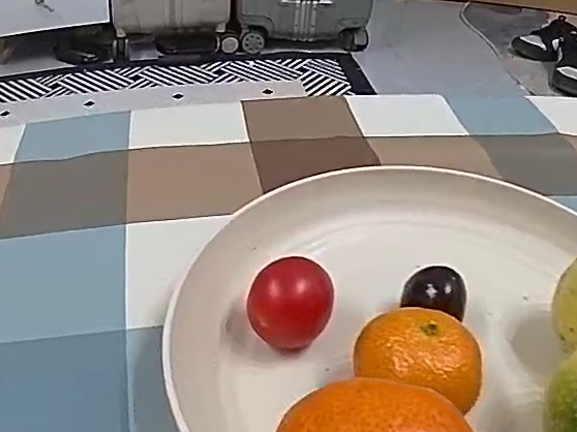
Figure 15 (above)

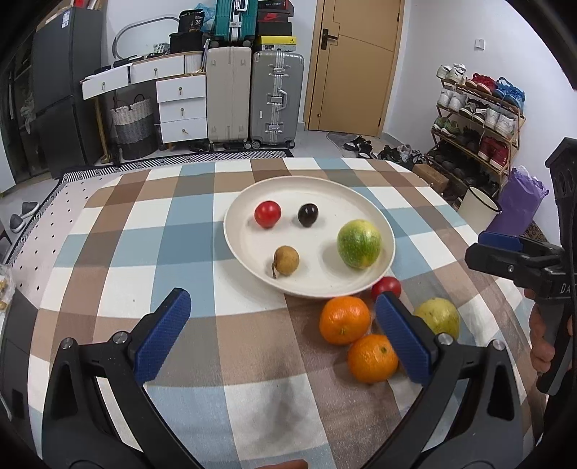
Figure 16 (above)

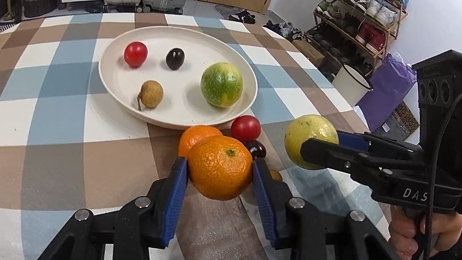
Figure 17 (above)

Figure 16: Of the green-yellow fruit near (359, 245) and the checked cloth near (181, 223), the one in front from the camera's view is the green-yellow fruit.
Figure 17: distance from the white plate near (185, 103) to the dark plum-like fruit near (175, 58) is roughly 6.6 cm
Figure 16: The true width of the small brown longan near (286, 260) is 2.4 cm.
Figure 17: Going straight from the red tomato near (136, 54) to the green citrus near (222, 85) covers 11.4 cm.
